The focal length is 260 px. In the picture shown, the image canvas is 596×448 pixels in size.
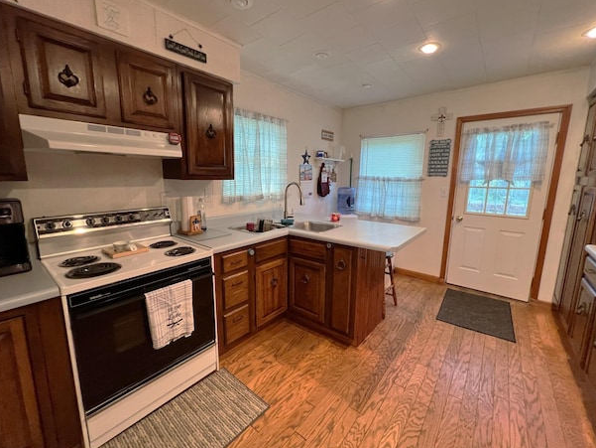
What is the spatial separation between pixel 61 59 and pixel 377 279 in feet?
8.51

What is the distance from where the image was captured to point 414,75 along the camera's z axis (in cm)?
272

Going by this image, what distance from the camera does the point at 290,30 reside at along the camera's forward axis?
6.21ft

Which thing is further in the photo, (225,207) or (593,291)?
(225,207)

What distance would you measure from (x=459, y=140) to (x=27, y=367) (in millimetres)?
4034

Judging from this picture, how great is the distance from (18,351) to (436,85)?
156 inches

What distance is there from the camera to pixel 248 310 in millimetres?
2165

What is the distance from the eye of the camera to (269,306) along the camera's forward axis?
7.66 ft

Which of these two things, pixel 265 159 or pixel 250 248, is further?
pixel 265 159

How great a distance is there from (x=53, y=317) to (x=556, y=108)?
4.23m

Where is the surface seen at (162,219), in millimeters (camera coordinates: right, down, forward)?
(-1081, -41, 2070)

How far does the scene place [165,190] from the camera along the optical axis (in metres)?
2.14

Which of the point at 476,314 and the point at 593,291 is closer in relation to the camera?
the point at 593,291

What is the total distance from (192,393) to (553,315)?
135 inches

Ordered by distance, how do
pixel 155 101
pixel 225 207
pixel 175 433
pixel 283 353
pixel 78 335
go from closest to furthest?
pixel 78 335, pixel 175 433, pixel 155 101, pixel 283 353, pixel 225 207

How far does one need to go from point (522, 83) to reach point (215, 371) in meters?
3.96

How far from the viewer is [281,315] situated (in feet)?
8.40

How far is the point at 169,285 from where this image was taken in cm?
154

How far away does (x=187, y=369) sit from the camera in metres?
1.75

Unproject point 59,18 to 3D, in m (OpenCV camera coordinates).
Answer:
(-1.24, -1.07, 1.33)

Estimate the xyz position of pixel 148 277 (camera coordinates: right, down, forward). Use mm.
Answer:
(-836, 297, 1458)

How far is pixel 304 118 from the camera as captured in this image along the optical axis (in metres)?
3.44

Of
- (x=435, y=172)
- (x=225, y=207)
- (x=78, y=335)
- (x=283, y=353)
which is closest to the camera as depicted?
(x=78, y=335)
